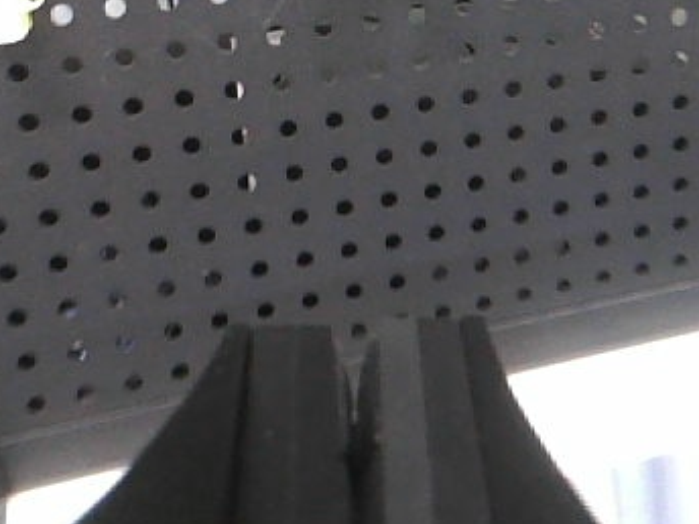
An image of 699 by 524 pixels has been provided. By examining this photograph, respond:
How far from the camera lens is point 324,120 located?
33.0cm

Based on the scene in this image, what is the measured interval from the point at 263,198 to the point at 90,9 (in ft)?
0.271

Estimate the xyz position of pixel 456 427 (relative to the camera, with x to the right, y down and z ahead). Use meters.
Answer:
(0.010, 0.015, 0.093)

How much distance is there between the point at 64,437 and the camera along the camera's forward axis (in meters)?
0.355

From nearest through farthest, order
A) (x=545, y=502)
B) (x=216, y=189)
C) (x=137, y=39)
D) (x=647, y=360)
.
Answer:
(x=545, y=502) < (x=137, y=39) < (x=216, y=189) < (x=647, y=360)

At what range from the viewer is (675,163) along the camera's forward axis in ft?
1.206

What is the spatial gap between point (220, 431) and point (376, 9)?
24.7 centimetres

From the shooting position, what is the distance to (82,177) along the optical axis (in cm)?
32.0

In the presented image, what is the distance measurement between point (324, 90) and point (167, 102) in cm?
5.1

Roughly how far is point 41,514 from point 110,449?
29 mm

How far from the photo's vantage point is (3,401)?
13.52 inches

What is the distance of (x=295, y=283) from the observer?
0.351 metres

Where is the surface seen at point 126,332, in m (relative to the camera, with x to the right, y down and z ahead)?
(-0.074, 0.023, 0.344)

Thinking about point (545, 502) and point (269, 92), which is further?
point (269, 92)

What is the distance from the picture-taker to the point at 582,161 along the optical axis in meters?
0.358

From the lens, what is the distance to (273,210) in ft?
1.110

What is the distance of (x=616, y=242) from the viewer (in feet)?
1.231

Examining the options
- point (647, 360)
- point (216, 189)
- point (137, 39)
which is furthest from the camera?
point (647, 360)

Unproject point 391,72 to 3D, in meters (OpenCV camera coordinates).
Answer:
(0.014, -0.063, 0.329)

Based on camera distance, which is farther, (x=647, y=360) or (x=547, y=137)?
(x=647, y=360)

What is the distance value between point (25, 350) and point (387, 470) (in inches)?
10.78

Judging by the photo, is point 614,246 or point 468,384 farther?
point 614,246

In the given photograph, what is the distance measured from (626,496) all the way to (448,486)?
1354 mm
